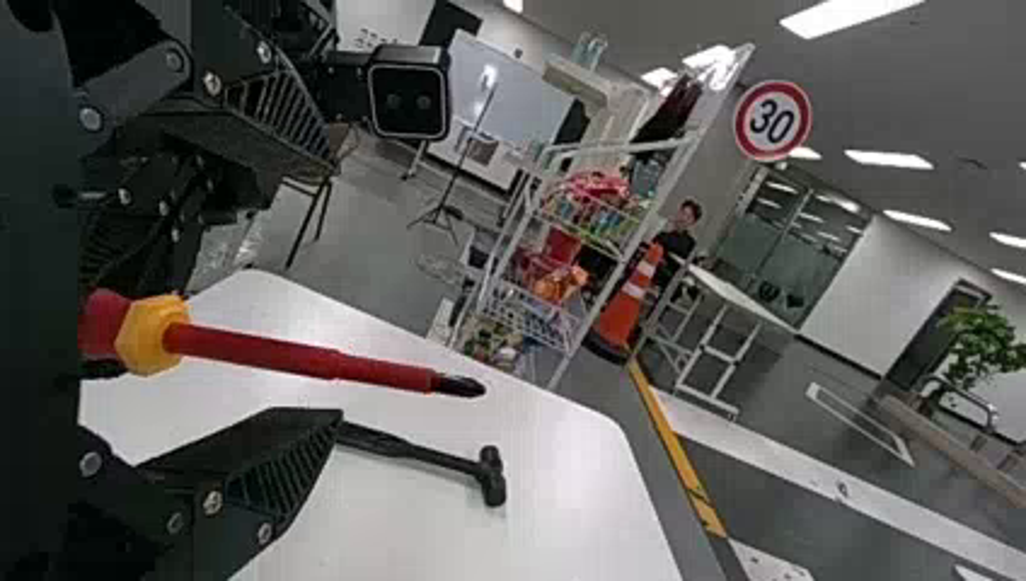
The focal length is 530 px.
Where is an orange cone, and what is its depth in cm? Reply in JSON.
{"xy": [608, 337], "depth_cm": 352.5}
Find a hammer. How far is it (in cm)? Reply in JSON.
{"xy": [383, 444], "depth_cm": 49.5}
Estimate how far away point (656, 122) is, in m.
1.258
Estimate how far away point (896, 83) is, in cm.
401.5
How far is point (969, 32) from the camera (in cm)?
307.6
